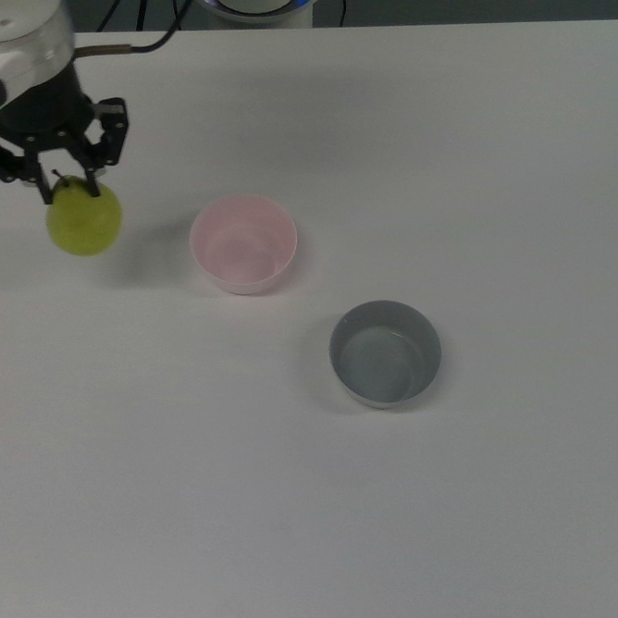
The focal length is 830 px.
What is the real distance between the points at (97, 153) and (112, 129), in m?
0.043
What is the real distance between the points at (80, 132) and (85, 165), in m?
0.042
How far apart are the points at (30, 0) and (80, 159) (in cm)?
19.2
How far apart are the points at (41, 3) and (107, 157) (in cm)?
18.8
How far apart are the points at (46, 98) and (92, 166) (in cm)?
11.6
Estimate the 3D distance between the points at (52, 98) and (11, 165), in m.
0.121
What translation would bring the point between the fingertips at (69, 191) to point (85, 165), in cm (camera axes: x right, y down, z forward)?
2.8, -1.6, -4.5
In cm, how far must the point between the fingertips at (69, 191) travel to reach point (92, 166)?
5.7
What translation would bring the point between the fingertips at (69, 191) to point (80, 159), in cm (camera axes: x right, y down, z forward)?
2.6, -2.0, -5.3
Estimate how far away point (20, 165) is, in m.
0.730
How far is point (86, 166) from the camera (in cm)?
73.7
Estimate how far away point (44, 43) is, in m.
0.580
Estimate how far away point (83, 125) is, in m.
0.694
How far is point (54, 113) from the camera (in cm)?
64.3
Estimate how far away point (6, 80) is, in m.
0.578
